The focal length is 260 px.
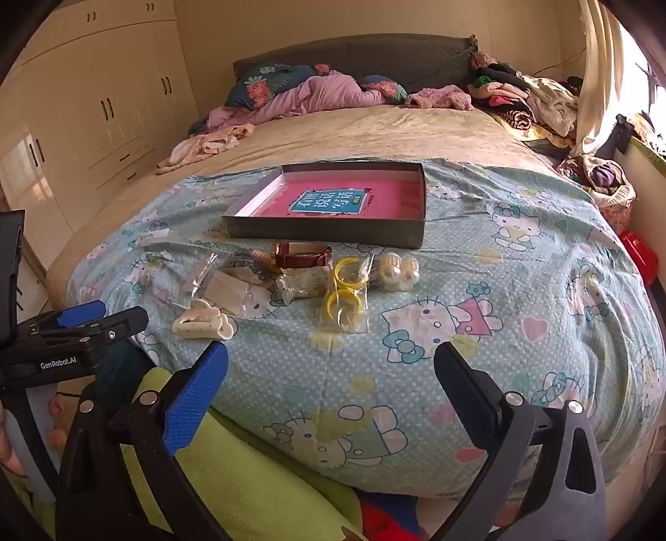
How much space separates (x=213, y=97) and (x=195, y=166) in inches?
85.13

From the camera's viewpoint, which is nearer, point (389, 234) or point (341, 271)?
point (341, 271)

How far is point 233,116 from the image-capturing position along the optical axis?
1.311 metres

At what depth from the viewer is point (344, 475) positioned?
19.5cm

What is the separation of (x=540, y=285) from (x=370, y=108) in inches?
56.27

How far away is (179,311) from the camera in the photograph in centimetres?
30.0

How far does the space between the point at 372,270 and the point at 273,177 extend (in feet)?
1.130

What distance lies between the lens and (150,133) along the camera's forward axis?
1.783 metres

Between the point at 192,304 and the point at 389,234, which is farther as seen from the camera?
the point at 389,234

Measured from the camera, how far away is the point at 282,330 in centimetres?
25.4

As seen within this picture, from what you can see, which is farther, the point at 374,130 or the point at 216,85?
the point at 216,85

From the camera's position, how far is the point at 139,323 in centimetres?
14.4

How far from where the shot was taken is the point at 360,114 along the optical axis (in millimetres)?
1141

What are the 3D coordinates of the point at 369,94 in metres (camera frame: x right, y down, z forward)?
(0.242, -1.124, 1.304)

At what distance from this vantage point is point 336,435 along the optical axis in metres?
0.196

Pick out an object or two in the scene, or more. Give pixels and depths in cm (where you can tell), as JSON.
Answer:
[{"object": "clear bag", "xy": [345, 297]}, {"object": "curtain", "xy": [595, 83]}, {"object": "brown-strap watch", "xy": [301, 255], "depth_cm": 29.5}, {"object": "shallow grey box", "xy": [329, 234], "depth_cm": 33.7}]

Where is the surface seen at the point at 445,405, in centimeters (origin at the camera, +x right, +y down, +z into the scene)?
(9.8, 11.2, 18.2)

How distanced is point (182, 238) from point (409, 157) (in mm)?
555
